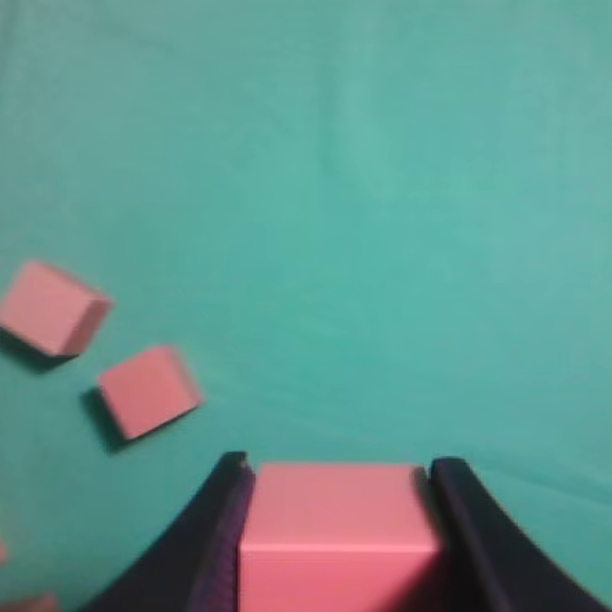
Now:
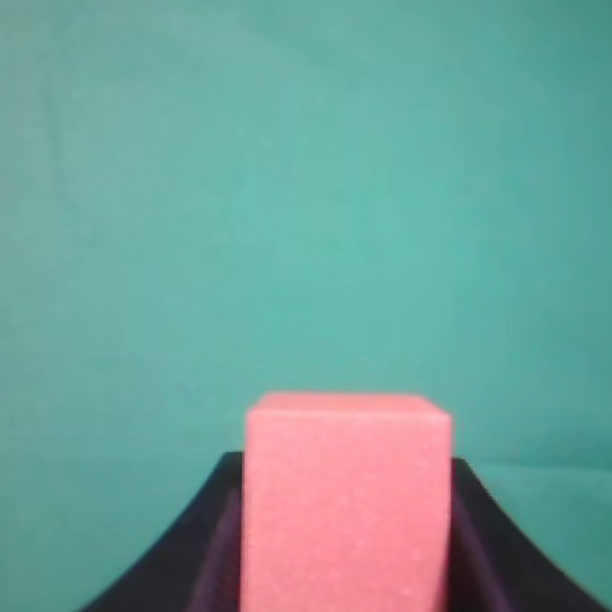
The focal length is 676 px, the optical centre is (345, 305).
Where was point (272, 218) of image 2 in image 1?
[543, 237]
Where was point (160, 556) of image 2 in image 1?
on the gripper
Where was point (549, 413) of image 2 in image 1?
out of view
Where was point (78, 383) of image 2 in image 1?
[328, 356]
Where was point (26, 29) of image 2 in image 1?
out of view
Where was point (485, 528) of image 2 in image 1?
on the gripper
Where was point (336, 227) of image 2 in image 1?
[605, 261]
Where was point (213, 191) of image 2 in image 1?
[490, 195]
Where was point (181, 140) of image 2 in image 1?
[469, 133]
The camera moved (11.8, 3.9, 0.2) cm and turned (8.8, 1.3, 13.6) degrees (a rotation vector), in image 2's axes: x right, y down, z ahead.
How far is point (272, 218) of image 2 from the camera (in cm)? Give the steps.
Match in image 1: (543, 237)
Lens distortion: small
With the camera's turn undone = (543, 237) rotated by (-8.8, -1.3, -13.6) degrees = (516, 298)
Shift in x = 516 − 272 = 244 px
Pixels from centre = 516 − 345 = 171 px
Depth = (focal length × move right − pixels from centre × move ahead) ÷ shift = (676 × 11.8 − 171 × 0.2) ÷ 244 = (7976.8 − 34.2) ÷ 244 = 7942.6 ÷ 244 = 32.6 cm
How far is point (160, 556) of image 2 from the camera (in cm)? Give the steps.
Match in image 1: it moves with the camera, so can't triangulate
Depth ≈ 8.4 cm
